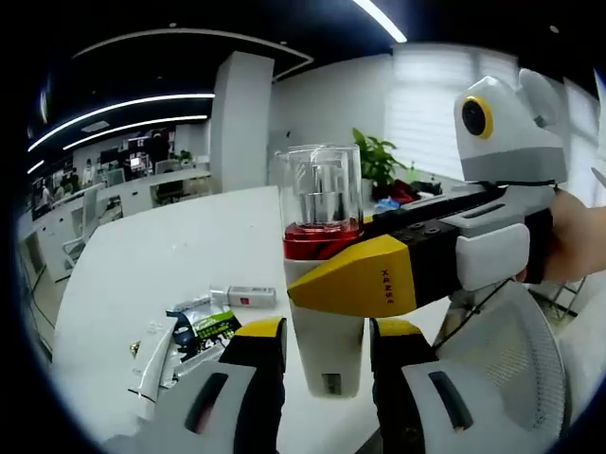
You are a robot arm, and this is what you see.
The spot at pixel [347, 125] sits 234 centimeters from the camera.
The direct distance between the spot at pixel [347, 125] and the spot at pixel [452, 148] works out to 134 centimeters.
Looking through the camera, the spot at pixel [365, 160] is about 93 centimeters away.
